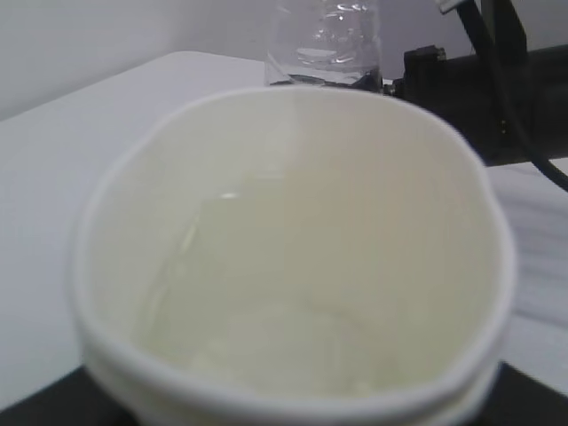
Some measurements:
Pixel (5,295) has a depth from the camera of 8.1 inches.
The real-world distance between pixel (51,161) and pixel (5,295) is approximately 5.3 inches.
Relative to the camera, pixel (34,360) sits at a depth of 7.0 inches.
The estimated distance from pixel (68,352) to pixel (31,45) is 12.8 inches.
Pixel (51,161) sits 12.4 inches from the camera.
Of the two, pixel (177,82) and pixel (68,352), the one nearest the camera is pixel (68,352).
